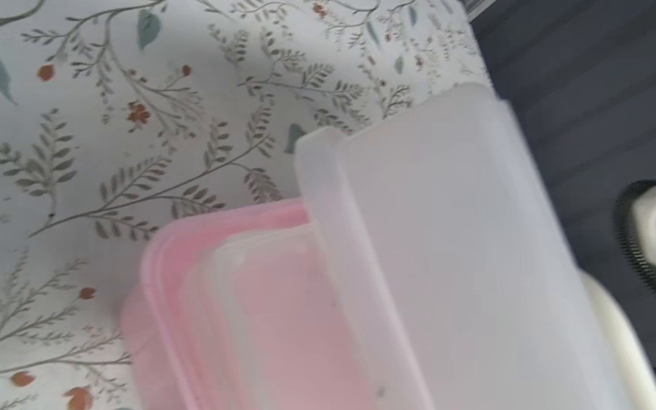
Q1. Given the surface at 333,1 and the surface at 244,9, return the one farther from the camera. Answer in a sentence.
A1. The surface at 333,1 lies farther out.

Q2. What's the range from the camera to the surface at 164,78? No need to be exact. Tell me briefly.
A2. 295 millimetres from the camera.

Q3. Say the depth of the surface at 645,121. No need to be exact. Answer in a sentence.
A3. The camera is 577 millimetres from the surface at 645,121.

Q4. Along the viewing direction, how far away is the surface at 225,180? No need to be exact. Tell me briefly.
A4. Estimated at 295 millimetres.

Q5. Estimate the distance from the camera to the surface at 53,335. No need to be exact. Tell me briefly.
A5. 201 millimetres, roughly.

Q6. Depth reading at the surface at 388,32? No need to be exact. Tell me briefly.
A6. 503 millimetres or so.

